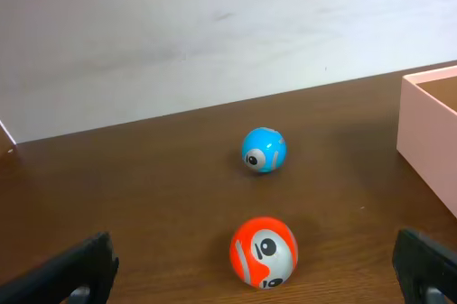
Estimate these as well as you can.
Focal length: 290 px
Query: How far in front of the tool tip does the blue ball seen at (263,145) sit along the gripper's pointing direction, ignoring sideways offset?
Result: About 25.8 centimeters.
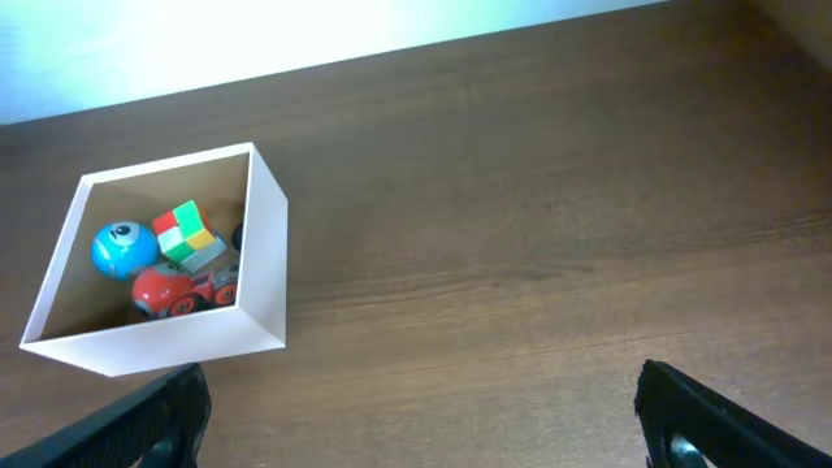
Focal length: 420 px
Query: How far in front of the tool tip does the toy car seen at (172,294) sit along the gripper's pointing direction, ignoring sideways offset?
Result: About 27.7 centimeters.
